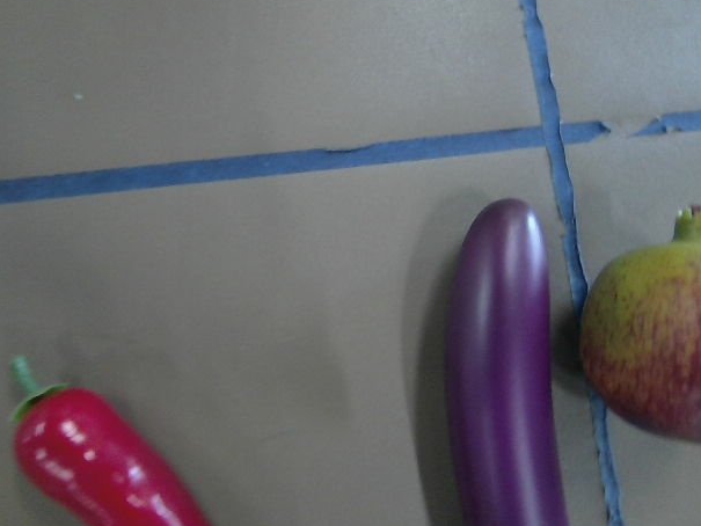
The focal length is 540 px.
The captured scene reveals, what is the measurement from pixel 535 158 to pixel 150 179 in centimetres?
17.5

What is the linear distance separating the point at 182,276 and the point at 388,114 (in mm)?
117

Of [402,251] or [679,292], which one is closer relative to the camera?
[679,292]

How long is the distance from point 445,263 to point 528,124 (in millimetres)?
79

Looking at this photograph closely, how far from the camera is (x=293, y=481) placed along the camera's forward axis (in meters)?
0.224

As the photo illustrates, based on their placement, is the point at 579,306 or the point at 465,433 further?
the point at 579,306

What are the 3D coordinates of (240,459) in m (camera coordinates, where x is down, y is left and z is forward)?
(0.081, 0.045, 0.223)

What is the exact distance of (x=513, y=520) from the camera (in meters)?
0.201

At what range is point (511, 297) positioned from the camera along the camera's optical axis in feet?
0.688

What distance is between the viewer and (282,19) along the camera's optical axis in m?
0.246

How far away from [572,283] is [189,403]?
0.178 metres

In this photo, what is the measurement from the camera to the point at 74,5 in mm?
234

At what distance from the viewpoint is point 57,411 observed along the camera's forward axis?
196mm

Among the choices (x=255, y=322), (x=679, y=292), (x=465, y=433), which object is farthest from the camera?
(x=255, y=322)

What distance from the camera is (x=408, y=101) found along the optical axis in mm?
249

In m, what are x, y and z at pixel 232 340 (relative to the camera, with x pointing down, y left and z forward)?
(0.033, 0.050, 0.228)

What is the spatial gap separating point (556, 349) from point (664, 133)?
0.397 feet

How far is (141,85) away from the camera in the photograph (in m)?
0.234

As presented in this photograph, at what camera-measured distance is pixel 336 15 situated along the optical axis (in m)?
0.249

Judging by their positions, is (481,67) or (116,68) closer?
(116,68)

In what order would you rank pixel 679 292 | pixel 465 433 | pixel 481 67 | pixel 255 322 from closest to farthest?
pixel 679 292
pixel 465 433
pixel 255 322
pixel 481 67

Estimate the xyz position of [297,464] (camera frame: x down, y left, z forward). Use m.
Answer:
(0.084, 0.022, 0.225)

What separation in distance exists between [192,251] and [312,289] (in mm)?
53
